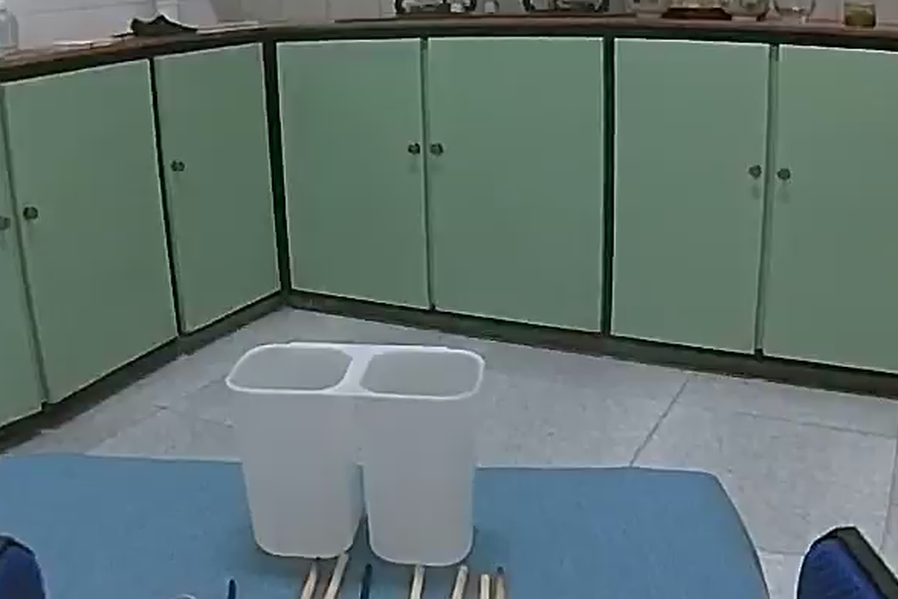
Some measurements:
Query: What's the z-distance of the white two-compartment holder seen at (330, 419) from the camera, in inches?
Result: 21.2
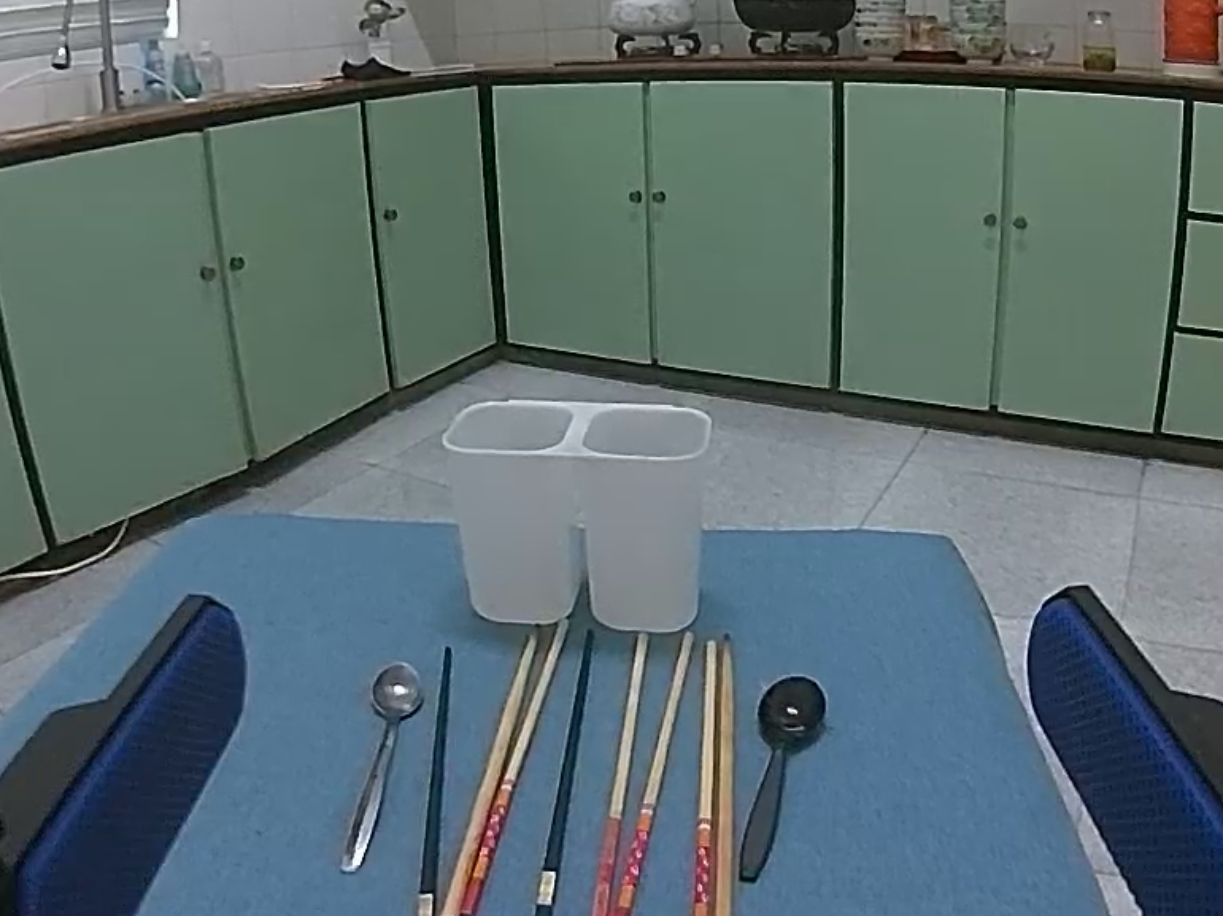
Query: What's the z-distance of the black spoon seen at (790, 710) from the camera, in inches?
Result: 18.3
